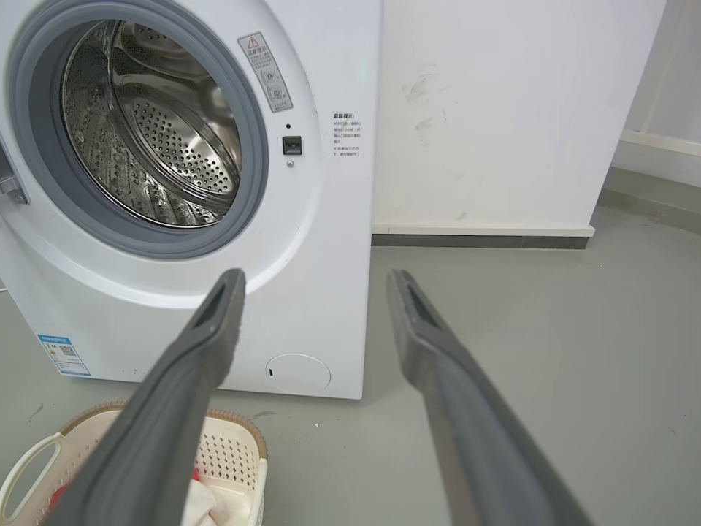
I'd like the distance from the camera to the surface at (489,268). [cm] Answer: 106.1 cm
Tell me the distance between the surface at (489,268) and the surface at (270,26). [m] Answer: 0.887 m
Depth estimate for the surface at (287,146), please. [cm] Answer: 42.0 cm
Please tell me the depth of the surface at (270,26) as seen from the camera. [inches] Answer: 13.7 in
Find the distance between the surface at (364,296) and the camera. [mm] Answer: 518 mm
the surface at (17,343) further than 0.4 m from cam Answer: Yep
